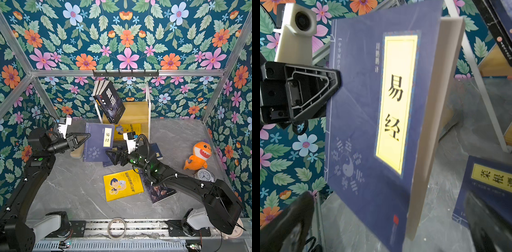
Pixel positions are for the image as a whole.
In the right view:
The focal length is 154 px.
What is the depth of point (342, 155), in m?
0.174
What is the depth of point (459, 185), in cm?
35.1
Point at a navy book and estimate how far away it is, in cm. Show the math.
Position in the image: (371, 120)
Edge pixels: (362, 223), (402, 6)
Size in the image = sqrt((402 - 362)**2 + (223 - 6)**2) = 221 px
Actual size ~ 18.8 cm
Distance = focal length * actual size / size in the image = 154 * 18.8 / 221 = 13.1 cm
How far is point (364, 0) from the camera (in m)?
0.609
